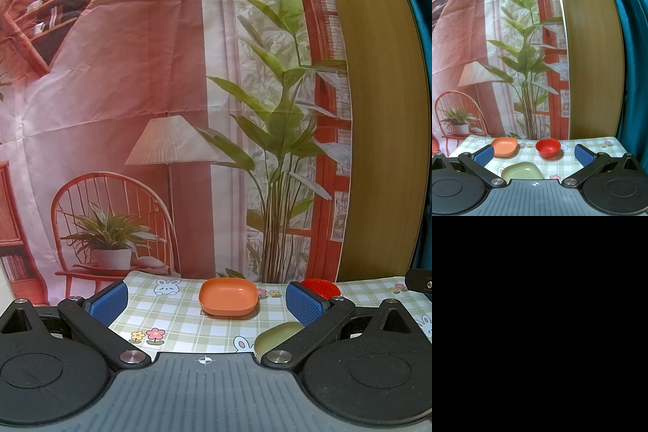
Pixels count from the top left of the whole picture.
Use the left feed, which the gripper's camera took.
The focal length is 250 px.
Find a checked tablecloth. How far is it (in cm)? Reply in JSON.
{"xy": [174, 326], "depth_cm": 54.6}
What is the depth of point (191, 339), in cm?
50.1
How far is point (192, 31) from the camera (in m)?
0.499
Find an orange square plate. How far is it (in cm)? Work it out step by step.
Location: (228, 296)
Edges: (198, 297), (258, 297)
Size in pixels = 258 - 198 = 60 px
Physical size ≈ 15.4 cm
Distance = focal length * physical size / size in pixels = 250 * 15.4 / 60 = 64.2 cm
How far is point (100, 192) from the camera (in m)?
0.672
